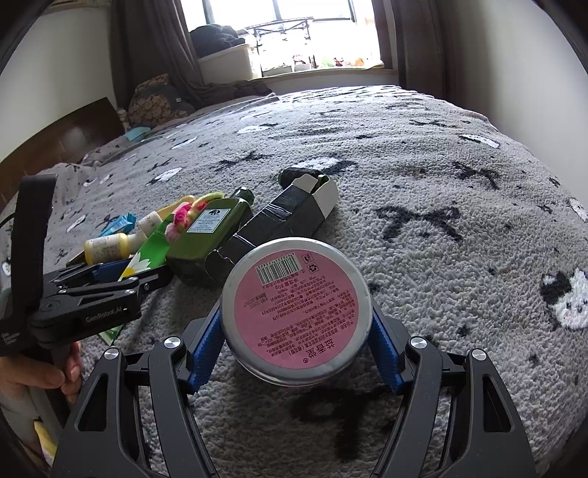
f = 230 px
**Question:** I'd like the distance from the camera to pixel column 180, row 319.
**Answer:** In camera coordinates, pixel column 180, row 319 has a depth of 14.2 cm.

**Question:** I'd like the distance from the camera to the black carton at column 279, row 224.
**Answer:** In camera coordinates, the black carton at column 279, row 224 has a depth of 15.1 cm.

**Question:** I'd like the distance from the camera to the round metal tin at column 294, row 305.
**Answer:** In camera coordinates, the round metal tin at column 294, row 305 has a depth of 8.9 cm.

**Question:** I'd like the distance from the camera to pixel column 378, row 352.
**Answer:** In camera coordinates, pixel column 378, row 352 has a depth of 8.2 cm.

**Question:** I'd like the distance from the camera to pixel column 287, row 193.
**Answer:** In camera coordinates, pixel column 287, row 193 has a depth of 17.1 cm.

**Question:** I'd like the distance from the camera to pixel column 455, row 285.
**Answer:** In camera coordinates, pixel column 455, row 285 has a depth of 11.9 cm.

